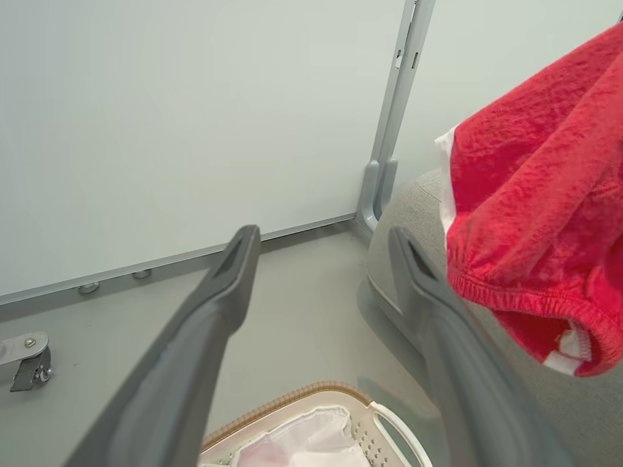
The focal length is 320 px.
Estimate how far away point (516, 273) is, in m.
0.21
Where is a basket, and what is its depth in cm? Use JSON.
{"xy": [301, 397], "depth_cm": 40.6}
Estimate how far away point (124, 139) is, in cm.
51.6
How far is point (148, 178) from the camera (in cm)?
57.1
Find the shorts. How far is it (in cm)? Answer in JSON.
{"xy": [572, 176], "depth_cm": 20.2}
